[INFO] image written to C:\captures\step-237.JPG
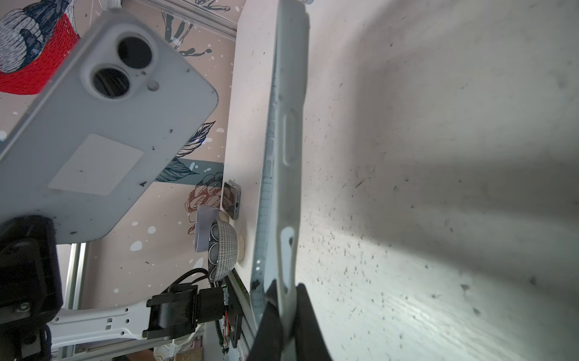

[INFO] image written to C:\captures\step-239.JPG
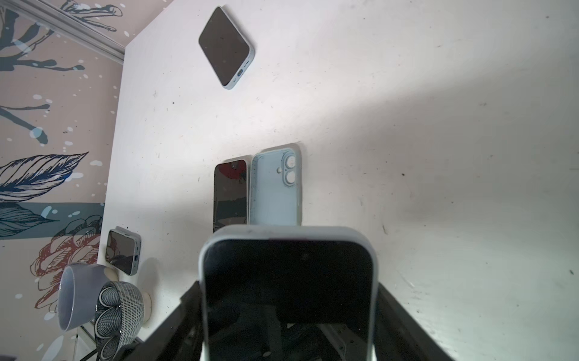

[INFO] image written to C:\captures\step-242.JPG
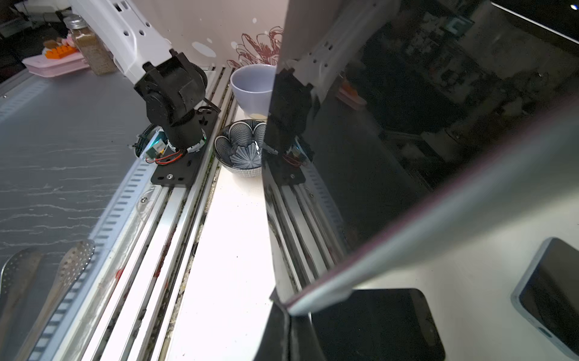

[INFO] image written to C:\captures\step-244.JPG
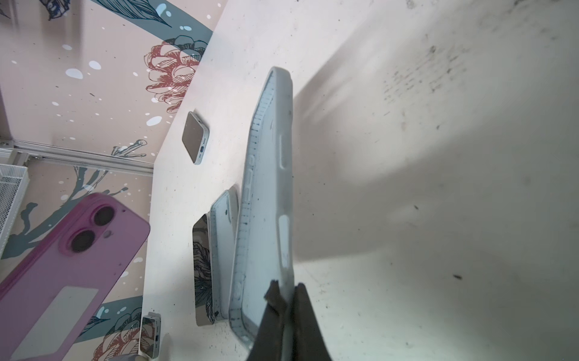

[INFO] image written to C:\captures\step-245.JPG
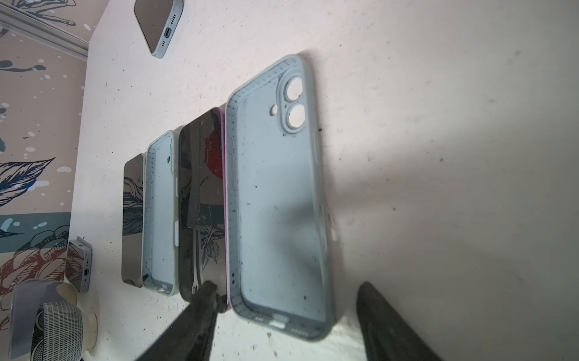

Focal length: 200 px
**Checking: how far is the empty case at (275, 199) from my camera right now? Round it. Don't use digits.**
Five inches.

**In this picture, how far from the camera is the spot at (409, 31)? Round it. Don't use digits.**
Four inches.

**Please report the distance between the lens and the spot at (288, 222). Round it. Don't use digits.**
Five inches.

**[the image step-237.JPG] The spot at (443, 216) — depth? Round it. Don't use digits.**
Four inches.

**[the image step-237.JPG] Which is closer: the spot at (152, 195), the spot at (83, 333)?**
The spot at (83, 333).

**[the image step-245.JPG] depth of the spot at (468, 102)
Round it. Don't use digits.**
Three inches.

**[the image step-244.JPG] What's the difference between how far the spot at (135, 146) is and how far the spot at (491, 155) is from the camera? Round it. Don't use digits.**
Twenty-six inches.

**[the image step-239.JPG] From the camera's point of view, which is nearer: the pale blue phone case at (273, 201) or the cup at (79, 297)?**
The pale blue phone case.

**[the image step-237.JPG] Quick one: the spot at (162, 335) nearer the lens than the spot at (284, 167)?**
Nope.

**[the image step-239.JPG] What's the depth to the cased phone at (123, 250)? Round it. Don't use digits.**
Eighteen inches.

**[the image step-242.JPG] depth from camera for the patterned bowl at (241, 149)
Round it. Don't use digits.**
Fifteen inches.

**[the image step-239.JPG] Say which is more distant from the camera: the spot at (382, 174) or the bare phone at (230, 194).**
The bare phone at (230, 194).

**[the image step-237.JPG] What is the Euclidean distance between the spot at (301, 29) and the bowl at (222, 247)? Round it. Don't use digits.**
Fourteen inches.

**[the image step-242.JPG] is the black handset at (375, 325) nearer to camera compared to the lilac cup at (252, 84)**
Yep.

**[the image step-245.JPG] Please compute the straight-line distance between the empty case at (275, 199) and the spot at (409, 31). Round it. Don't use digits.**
Four inches.

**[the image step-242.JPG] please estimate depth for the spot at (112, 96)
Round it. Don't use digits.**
Twenty inches.

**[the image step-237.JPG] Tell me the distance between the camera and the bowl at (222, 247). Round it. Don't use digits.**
Fifteen inches.

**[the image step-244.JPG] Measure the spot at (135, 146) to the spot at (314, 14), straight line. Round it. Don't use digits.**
Thirty-two inches.

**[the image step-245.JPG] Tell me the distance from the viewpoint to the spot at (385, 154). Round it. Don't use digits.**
Four inches.

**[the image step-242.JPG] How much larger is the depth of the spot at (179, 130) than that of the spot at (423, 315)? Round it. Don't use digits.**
Four inches.

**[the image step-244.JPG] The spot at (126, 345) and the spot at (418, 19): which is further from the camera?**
The spot at (126, 345).

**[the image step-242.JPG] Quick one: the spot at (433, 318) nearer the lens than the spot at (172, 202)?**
Yep.

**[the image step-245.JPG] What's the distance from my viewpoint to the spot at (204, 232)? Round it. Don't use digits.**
Seven inches.

